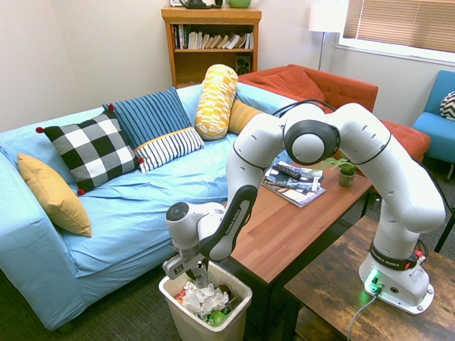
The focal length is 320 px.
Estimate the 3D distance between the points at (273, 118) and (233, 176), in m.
0.173
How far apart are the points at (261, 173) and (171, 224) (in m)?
0.295
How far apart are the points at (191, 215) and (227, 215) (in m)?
0.130
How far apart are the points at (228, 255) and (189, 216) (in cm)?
15.4
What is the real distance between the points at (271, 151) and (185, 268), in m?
0.506
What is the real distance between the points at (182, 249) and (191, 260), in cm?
9.6
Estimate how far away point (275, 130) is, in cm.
73.9
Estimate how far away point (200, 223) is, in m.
0.904
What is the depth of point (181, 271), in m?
1.011
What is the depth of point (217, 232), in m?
0.833
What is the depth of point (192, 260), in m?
1.018
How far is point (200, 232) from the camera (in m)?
0.890
